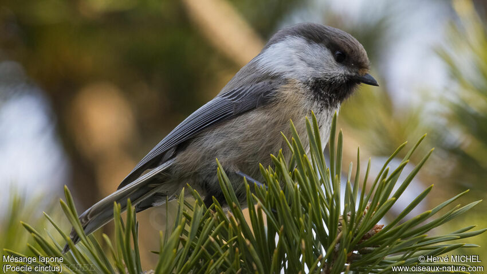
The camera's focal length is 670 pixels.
Q1. Is the bird nearer than 14 centimetres to the camera or not?
A: Yes
B: No
A1. B: No

Q2. Which is nearer to the camera, would you say: the spot at (366,28) or the spot at (219,130)?
A: the spot at (219,130)
B: the spot at (366,28)
A2. A: the spot at (219,130)

Q3. Can you tell if the spot at (298,77) is more than 10 centimetres away from the camera?
A: Yes
B: No
A3. A: Yes

Q4. If you stretched a string from the spot at (366,28) straight to the bird seen at (246,119), how long would it be?
A: 24.5 centimetres
B: 53.5 centimetres
C: 5.1 centimetres
D: 11.2 centimetres
A4. D: 11.2 centimetres

